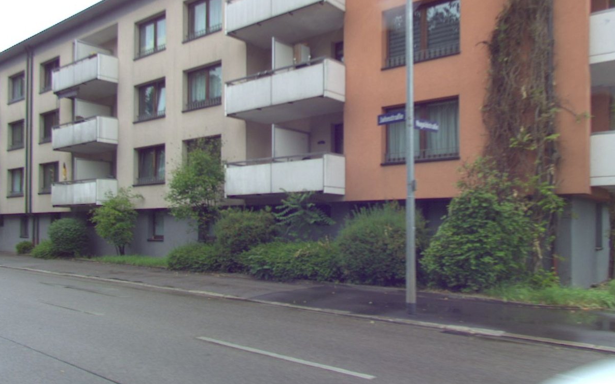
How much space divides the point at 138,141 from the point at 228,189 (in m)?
7.50

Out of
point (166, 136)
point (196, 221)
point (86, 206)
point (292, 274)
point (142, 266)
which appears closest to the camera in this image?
point (292, 274)

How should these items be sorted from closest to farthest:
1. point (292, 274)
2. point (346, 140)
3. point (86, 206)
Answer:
point (292, 274) < point (346, 140) < point (86, 206)

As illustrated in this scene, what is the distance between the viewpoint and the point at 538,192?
39.6 ft

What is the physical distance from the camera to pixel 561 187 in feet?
38.8

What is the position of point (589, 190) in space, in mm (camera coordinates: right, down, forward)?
(6356, -28, 11540)

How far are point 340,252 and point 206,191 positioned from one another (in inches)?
258

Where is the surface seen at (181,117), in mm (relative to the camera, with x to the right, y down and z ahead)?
(-5049, -2916, 21129)

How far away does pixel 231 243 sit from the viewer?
53.0ft

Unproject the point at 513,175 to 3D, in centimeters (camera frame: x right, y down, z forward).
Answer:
(493, -38, 1231)

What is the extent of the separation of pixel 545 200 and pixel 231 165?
10126mm

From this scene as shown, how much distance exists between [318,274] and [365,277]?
4.68 ft

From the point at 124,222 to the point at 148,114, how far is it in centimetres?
485

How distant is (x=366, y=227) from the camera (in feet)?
42.6

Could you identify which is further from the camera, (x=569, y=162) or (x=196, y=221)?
(x=196, y=221)

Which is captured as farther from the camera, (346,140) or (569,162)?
(346,140)

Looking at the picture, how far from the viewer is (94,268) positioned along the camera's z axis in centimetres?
2034

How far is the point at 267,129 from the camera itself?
1943cm

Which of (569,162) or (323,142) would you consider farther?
(323,142)

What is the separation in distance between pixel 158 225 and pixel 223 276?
7856 mm

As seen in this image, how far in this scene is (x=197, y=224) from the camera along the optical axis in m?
20.8

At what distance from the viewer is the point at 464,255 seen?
11.1m

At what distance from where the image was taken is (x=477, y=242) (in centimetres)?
1099
